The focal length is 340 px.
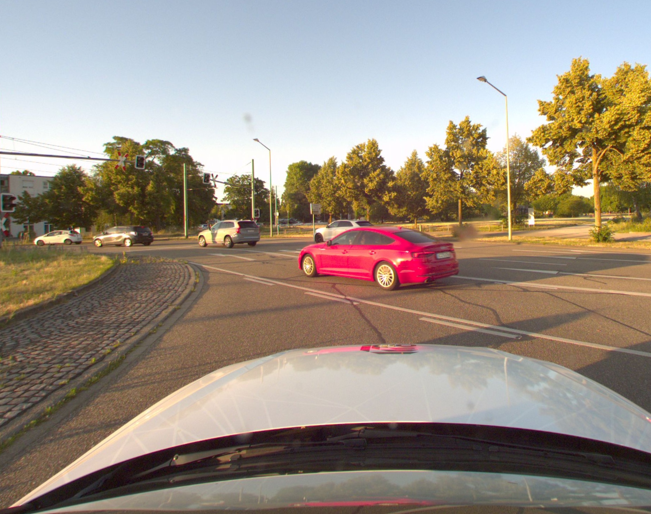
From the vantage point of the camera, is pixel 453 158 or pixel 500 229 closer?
pixel 453 158

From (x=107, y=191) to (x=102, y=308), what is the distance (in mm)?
43246

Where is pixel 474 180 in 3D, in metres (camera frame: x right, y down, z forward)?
(10.95, -5.45, 23.07)

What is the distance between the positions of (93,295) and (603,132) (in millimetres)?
19789

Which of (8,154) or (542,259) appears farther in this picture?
(8,154)

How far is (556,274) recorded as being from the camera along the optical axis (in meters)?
8.38

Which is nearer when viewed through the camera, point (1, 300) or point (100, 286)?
point (1, 300)

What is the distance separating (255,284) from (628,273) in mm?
9851

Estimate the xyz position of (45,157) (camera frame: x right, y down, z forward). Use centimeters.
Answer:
(-1570, -580, 2214)

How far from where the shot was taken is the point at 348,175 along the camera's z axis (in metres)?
31.8

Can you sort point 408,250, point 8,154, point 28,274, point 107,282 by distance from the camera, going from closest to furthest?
point 408,250, point 107,282, point 28,274, point 8,154

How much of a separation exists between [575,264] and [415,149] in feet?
102

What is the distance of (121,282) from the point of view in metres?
9.67

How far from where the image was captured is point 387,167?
32247 mm

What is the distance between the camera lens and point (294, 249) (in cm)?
1967

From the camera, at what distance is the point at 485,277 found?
27.9ft

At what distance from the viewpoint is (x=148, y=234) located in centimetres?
2885

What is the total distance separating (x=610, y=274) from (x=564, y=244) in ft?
32.5

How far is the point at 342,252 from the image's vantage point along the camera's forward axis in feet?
27.8

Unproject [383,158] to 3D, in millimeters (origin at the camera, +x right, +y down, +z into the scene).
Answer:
(5928, -9660, 32945)

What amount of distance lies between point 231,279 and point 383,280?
14.0ft

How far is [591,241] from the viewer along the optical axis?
16.7 meters

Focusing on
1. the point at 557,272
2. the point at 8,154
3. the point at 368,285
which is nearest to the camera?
the point at 368,285
